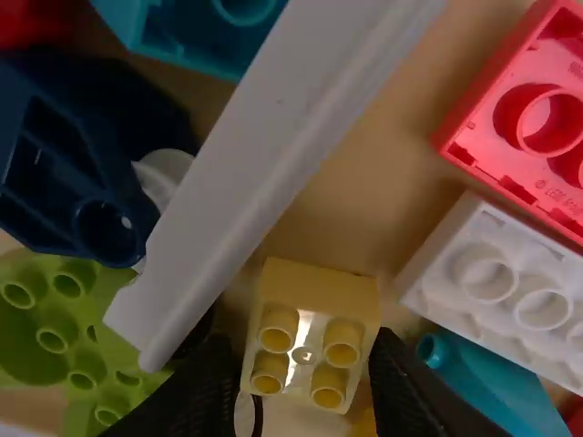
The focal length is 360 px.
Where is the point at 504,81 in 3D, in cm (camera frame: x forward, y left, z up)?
(6.9, -4.0, 2.8)

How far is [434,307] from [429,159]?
0.118ft

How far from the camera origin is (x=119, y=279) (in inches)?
3.46

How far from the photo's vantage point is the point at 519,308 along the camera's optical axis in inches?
3.44

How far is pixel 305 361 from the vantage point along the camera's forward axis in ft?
0.303

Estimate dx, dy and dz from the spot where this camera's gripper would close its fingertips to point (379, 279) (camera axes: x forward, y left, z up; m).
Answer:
(0.006, -0.022, 0.018)

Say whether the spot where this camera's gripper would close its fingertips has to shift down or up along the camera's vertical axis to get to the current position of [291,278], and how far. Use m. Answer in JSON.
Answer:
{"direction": "up", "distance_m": 0.020}

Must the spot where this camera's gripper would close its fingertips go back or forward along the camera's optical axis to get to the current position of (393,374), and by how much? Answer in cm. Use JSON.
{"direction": "back", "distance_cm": 1.9}

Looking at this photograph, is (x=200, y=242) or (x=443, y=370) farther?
(x=443, y=370)

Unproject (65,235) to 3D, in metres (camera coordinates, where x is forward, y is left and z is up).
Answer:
(0.067, 0.045, -0.003)

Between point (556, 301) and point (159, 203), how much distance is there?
92 millimetres

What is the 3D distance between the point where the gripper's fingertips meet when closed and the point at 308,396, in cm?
1.4

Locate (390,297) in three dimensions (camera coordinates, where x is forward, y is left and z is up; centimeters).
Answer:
(10.3, -2.6, -2.2)

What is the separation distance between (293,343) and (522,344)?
0.059 meters

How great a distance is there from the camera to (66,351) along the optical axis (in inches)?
4.10

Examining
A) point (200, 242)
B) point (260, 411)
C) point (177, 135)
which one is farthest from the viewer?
point (260, 411)

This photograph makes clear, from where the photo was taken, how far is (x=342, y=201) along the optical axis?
93 mm

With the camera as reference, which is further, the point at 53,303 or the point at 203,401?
the point at 53,303

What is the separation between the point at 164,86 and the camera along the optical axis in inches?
3.29

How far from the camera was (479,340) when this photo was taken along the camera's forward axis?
0.088m

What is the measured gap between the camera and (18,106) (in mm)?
60

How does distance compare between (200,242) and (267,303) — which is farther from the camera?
(267,303)

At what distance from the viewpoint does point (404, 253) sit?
0.318ft

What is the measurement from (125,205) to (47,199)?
0.018 metres

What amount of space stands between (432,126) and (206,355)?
0.072 meters

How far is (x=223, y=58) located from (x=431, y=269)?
0.063m

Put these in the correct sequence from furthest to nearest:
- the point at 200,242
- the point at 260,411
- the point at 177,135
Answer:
the point at 260,411 → the point at 177,135 → the point at 200,242
